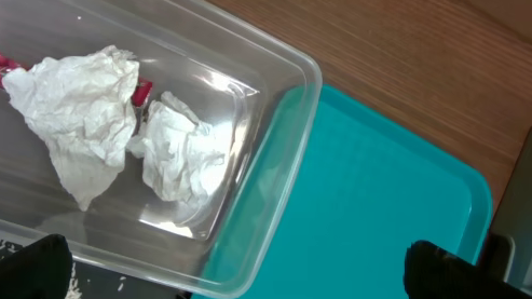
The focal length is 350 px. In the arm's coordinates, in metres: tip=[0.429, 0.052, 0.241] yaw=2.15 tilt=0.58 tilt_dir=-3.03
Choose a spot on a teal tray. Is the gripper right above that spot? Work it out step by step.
Teal tray: at (385, 193)
Where the gripper would land: (165, 182)
Gap right in the image ≈ 0.251 m
Gap up in the image ≈ -0.020 m
Image right, in the arm's axes = (cos(yaw), sin(yaw)) = (cos(2.15), sin(2.15)) = (-0.547, 0.837)
Image up, in the arm's axes = (-sin(yaw), cos(yaw)) = (-0.837, -0.547)
Move = gap right × image right + gap up × image up = 0.251 × (-0.547, 0.837) + (-0.020) × (-0.837, -0.547) = (-0.121, 0.221) m
Goal = tip + move = (0.429, 0.052) + (-0.121, 0.221) = (0.308, 0.273) m
Distance to move = √((-0.121)² + 0.221²) = 0.252 m
Lined up (within 0.02 m)? 0.252 ≥ 0.02, so no
